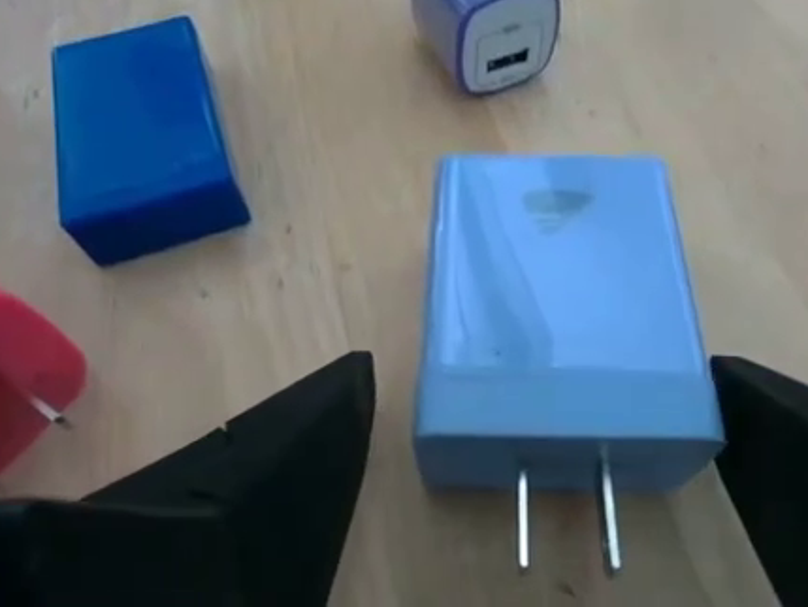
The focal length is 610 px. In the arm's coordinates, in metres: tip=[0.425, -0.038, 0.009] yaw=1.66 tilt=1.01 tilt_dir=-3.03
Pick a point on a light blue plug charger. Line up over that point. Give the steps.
Light blue plug charger: at (558, 308)
Spot straight below the gripper: (534, 372)
Error right in the picture ≈ 0.003 m
Error up in the picture ≈ 0.001 m
Picture right, in the arm's axes = (cos(yaw), sin(yaw)) = (cos(1.66), sin(1.66)) = (-0.089, 0.996)
Picture up, in the arm's axes = (-sin(yaw), cos(yaw)) = (-0.996, -0.089)
Move = error right · picture right + error up · picture up = 0.003 · (-0.089, 0.996) + 0.001 · (-0.996, -0.089) = (-0.001, 0.003) m
Goal = tip + move = (0.425, -0.038) + (-0.001, 0.003) = (0.424, -0.035) m
Length of the move = √((-0.001)² + 0.003²) = 0.003 m
Lined up before moving (within 0.02 m)? 0.003 < 0.02, so yes
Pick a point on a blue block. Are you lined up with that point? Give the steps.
Blue block: at (144, 138)
Spot straight below the gripper: (534, 372)
Error right in the picture ≈ -0.082 m
Error up in the picture ≈ 0.049 m
Picture right, in the arm's axes = (cos(yaw), sin(yaw)) = (cos(1.66), sin(1.66)) = (-0.089, 0.996)
Picture up, in the arm's axes = (-sin(yaw), cos(yaw)) = (-0.996, -0.089)
Move = error right · picture right + error up · picture up = -0.082 · (-0.089, 0.996) + 0.049 · (-0.996, -0.089) = (-0.042, -0.086) m
Goal = tip + move = (0.425, -0.038) + (-0.042, -0.086) = (0.383, -0.124) m
Length of the move = √((-0.042)² + (-0.086)²) = 0.096 m
Lined up (within 0.02 m)? 0.096 ≥ 0.02, so no
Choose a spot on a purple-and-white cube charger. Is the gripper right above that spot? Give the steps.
Purple-and-white cube charger: at (483, 6)
Spot straight below the gripper: (534, 372)
Error right in the picture ≈ -0.009 m
Error up in the picture ≈ 0.082 m
Picture right, in the arm's axes = (cos(yaw), sin(yaw)) = (cos(1.66), sin(1.66)) = (-0.089, 0.996)
Picture up, in the arm's axes = (-sin(yaw), cos(yaw)) = (-0.996, -0.089)
Move = error right · picture right + error up · picture up = -0.009 · (-0.089, 0.996) + 0.082 · (-0.996, -0.089) = (-0.081, -0.016) m
Goal = tip + move = (0.425, -0.038) + (-0.081, -0.016) = (0.344, -0.054) m
Length of the move = √((-0.081)² + (-0.016)²) = 0.083 m
Lined up (within 0.02 m)? 0.083 ≥ 0.02, so no
